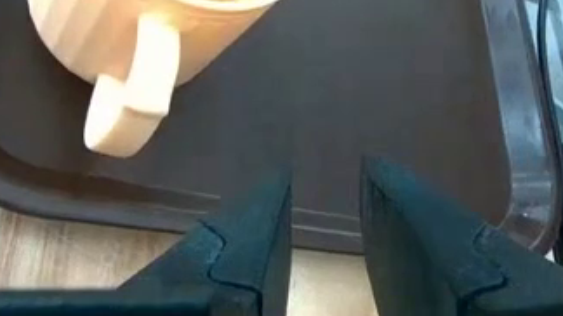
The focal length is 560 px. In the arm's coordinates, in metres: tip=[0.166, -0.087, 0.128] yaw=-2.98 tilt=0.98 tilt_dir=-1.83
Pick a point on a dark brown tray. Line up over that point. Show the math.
Dark brown tray: at (383, 68)
Spot straight below the gripper: (121, 287)
Gap right in the image ≈ 0.136 m
Gap up in the image ≈ 0.133 m
Image right, in the arm's axes = (cos(yaw), sin(yaw)) = (cos(-2.98), sin(-2.98)) = (-0.987, -0.161)
Image up, in the arm's axes = (-sin(yaw), cos(yaw)) = (0.161, -0.987)
Move = gap right × image right + gap up × image up = 0.136 × (-0.987, -0.161) + 0.133 × (0.161, -0.987) = (-0.113, -0.153) m
Goal = tip + move = (0.166, -0.087) + (-0.113, -0.153) = (0.053, -0.240) m
Distance to move = √((-0.113)² + (-0.153)²) = 0.190 m
Lined up to begin with (within 0.02 m)? 0.190 ≥ 0.02, so no
